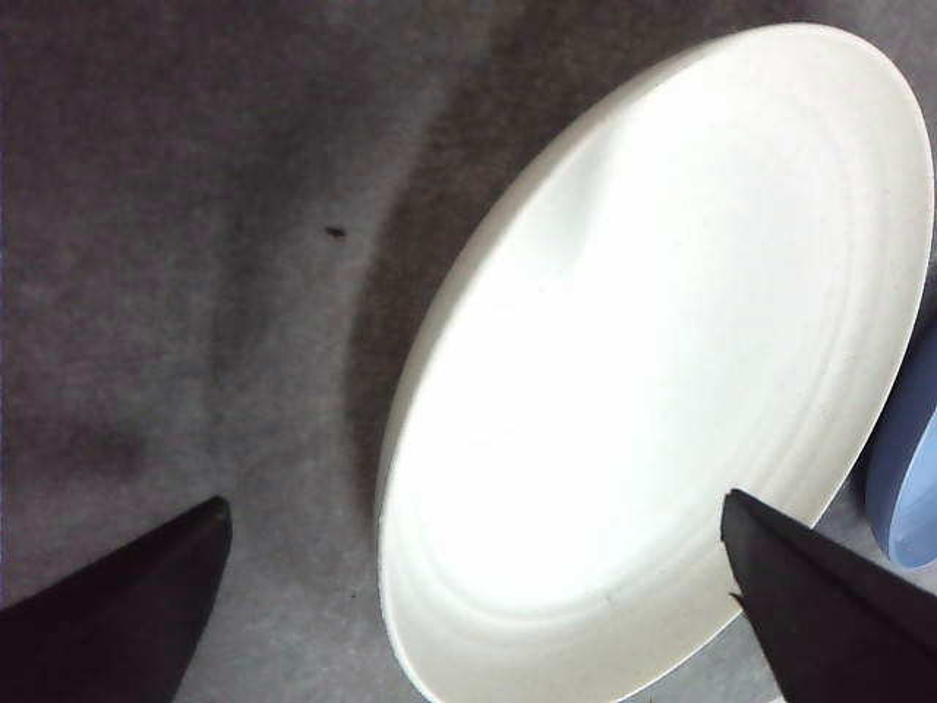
Is the arm lined up on the white plate at <671, 321>, give or take 0.03 m?

No.

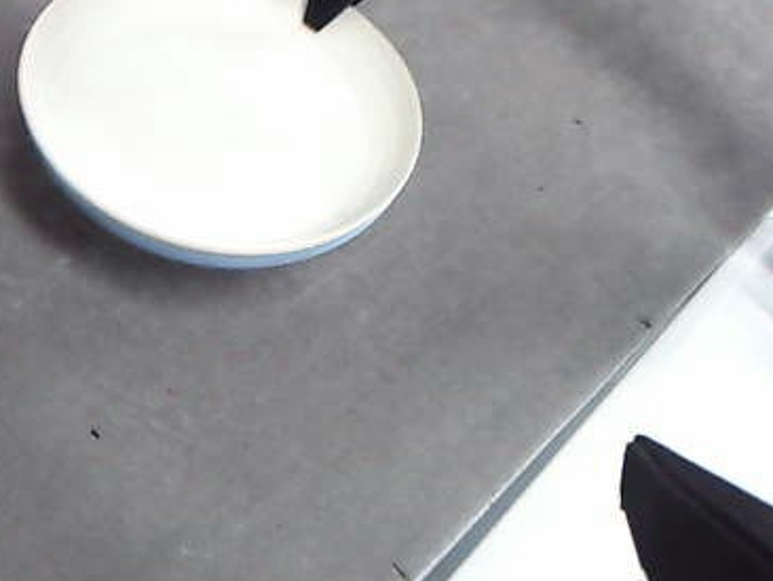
Is the arm lined up on the white plate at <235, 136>, give or take 0.04 m?

No.

